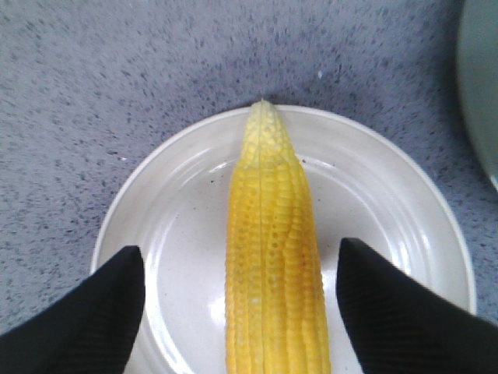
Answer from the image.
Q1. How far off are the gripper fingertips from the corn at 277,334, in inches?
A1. About 3.0 in.

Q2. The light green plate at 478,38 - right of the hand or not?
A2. yes

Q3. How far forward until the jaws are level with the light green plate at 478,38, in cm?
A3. Around 8.8 cm forward.

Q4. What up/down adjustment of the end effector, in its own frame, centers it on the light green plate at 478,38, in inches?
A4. Move 2.5 in up.

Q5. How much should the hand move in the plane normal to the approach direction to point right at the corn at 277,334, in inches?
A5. Go 0.7 in right and 2.5 in down.

